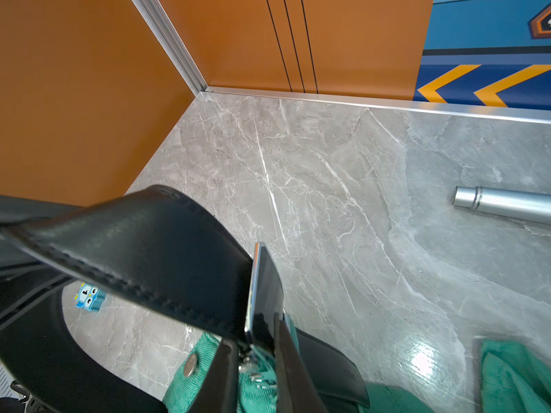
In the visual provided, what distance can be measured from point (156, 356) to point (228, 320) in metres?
0.410

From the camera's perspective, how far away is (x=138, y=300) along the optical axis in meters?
0.062

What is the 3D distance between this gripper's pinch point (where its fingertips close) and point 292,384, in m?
0.033

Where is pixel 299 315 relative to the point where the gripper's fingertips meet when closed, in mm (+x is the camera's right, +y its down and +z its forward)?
(41, 101, 254)

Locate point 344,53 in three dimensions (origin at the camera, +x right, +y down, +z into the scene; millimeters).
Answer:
(133, -282, 464)

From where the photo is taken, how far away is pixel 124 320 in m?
0.432

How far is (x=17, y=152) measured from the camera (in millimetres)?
429

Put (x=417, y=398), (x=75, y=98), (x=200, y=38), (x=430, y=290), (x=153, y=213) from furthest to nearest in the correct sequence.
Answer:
(x=200, y=38) > (x=75, y=98) > (x=430, y=290) > (x=417, y=398) > (x=153, y=213)

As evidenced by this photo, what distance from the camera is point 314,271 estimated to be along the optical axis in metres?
0.372

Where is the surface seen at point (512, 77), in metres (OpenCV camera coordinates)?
(0.361, -0.186, 0.383)

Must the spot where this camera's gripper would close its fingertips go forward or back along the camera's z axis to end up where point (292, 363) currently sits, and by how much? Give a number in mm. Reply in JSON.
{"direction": "back", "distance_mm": 24}

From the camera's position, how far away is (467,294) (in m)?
0.308

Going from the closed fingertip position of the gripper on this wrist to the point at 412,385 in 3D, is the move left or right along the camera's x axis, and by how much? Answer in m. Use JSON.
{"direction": "right", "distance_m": 0.163}

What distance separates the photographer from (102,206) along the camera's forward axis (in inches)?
2.75

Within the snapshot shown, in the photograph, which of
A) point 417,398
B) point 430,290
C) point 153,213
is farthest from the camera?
point 430,290

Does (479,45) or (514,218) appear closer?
(514,218)

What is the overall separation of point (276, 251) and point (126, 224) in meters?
0.347

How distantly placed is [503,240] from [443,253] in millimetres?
68

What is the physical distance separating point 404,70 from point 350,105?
105 mm

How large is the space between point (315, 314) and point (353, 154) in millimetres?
271

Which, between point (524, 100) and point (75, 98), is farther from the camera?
point (75, 98)

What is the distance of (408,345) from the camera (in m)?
0.301

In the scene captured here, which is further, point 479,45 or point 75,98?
point 75,98

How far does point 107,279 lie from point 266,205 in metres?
0.394

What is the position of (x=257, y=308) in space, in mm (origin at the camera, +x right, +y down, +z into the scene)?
(-7, 35, 87)

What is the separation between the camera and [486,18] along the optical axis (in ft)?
1.115

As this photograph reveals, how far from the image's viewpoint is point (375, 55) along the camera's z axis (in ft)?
1.452
